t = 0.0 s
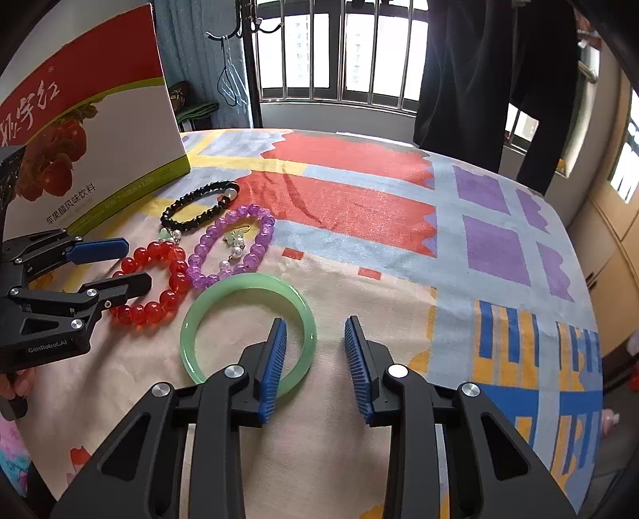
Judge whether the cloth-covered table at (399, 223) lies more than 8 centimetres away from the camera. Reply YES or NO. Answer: YES.
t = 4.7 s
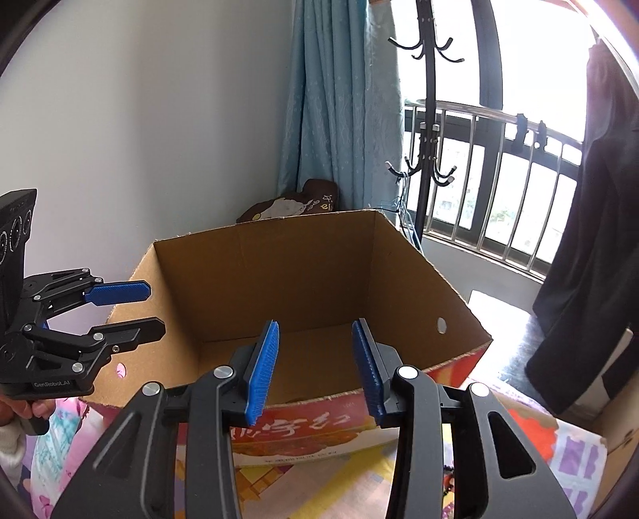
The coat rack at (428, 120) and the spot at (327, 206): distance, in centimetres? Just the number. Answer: 47.6
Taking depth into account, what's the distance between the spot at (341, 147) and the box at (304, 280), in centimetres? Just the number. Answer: 73.8
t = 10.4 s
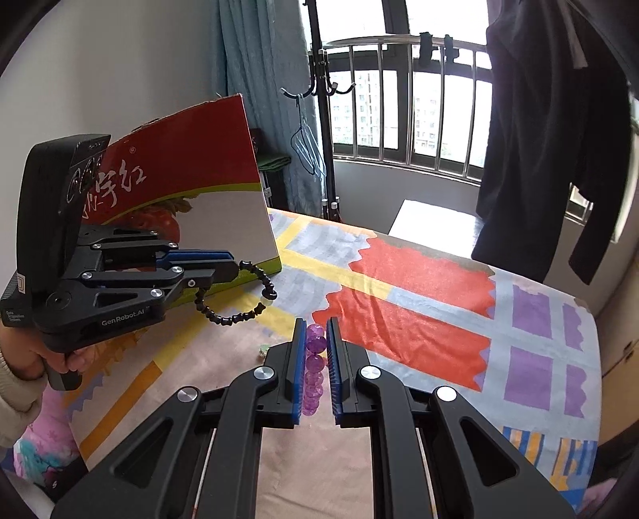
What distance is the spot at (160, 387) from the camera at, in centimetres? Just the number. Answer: 19.8
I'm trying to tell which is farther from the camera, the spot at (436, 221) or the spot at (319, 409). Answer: spot at (436, 221)
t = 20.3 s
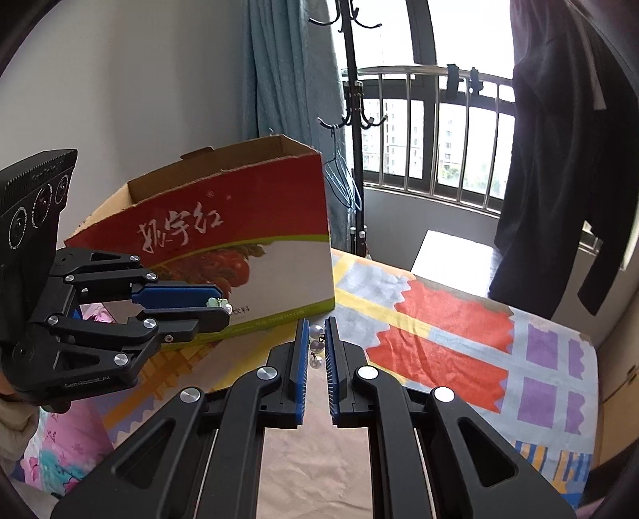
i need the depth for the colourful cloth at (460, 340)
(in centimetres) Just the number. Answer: 26.8
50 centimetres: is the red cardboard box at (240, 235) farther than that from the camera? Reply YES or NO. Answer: NO.
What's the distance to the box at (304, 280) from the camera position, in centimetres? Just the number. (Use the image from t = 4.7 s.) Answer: 35.4
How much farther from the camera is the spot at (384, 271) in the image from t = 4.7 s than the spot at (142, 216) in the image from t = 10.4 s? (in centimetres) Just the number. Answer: 11.7
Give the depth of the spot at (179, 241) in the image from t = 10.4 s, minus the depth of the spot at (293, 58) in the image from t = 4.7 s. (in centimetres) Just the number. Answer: -55.6
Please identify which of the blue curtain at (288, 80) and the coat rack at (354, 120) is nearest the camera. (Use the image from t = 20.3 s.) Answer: coat rack
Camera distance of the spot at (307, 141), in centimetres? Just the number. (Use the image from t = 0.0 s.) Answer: 26.6
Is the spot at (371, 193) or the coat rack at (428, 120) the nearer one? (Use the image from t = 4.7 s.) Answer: coat rack at (428, 120)
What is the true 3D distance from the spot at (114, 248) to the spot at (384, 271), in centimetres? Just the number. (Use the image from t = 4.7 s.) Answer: 90.9
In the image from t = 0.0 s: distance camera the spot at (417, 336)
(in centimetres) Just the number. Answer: 12.4
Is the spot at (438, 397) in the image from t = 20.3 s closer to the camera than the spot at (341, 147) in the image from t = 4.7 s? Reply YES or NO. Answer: YES.
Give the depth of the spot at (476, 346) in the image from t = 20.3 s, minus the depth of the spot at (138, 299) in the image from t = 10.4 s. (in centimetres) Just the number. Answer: 14.9
